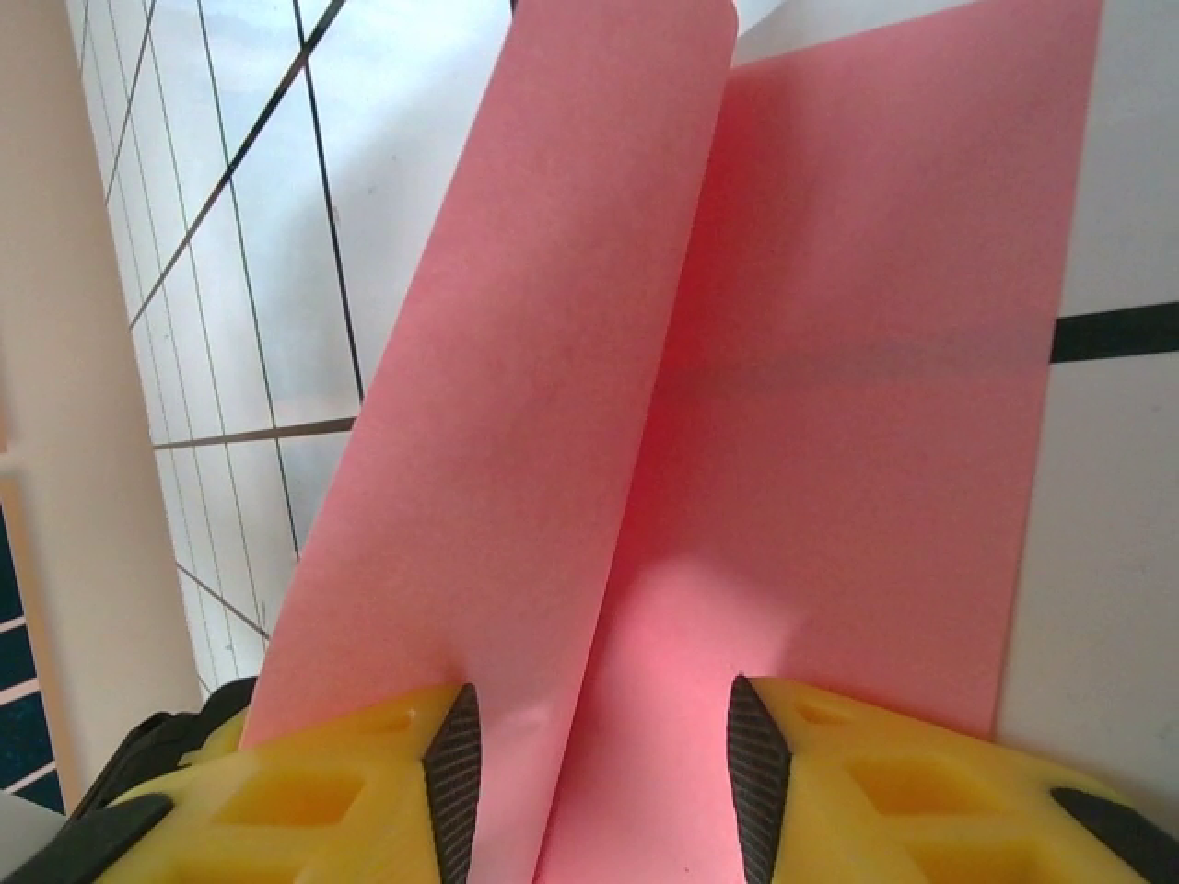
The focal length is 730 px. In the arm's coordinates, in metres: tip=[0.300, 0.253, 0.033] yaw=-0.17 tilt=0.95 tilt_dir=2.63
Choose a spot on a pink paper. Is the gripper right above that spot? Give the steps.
Pink paper: pixel (455, 562)
Spot straight below the gripper: (720, 668)
Offset right in the image ≈ -0.009 m
Offset up in the image ≈ 0.022 m
Image right, in the arm's axes = (cos(yaw), sin(yaw)) = (cos(-0.17), sin(-0.17)) = (0.986, -0.169)
Image up, in the arm's axes = (-sin(yaw), cos(yaw)) = (0.169, 0.986)
Move = offset right · image right + offset up · image up = -0.009 · (0.986, -0.169) + 0.022 · (0.169, 0.986) = (-0.005, 0.023) m
Goal = tip + move = (0.300, 0.253) + (-0.005, 0.023) = (0.295, 0.276) m
Distance to move = √((-0.005)² + 0.023²) = 0.024 m
Lined up (within 0.02 m)? 0.024 ≥ 0.02, so no
